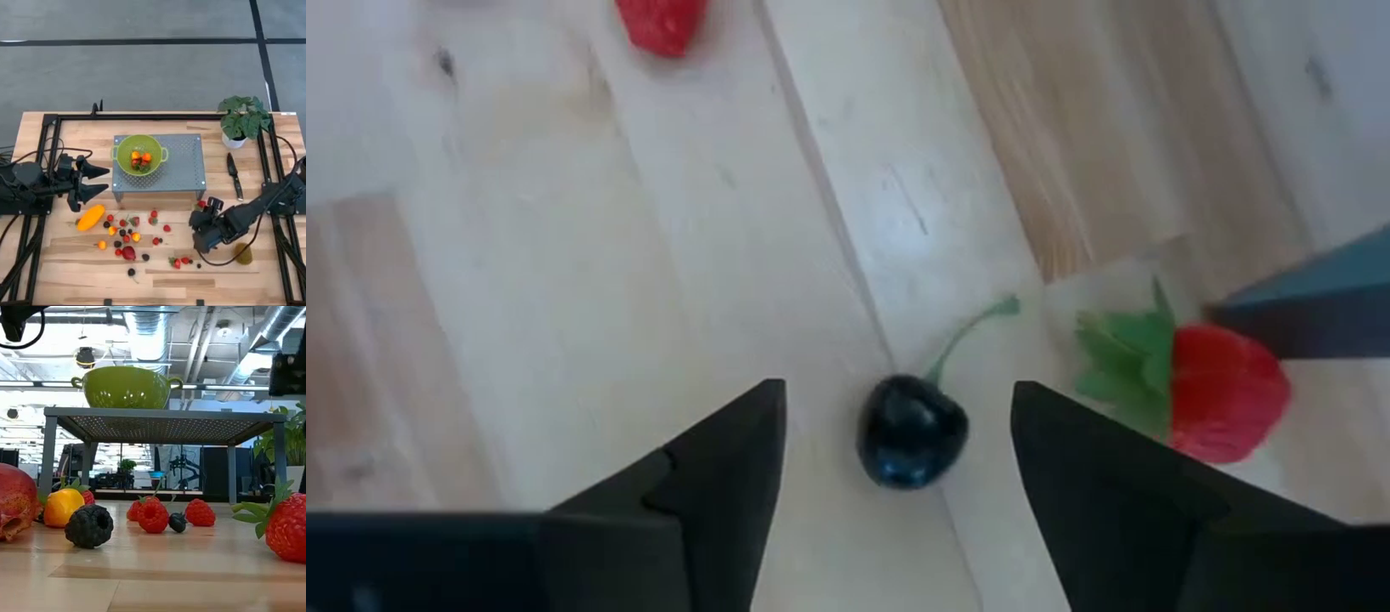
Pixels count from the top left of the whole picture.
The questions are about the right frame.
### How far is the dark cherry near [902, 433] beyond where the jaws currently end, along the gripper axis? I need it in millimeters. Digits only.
10

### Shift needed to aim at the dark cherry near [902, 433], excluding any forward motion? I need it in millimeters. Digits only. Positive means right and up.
[2, -14]

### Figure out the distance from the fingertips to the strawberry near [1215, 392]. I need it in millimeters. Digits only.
74

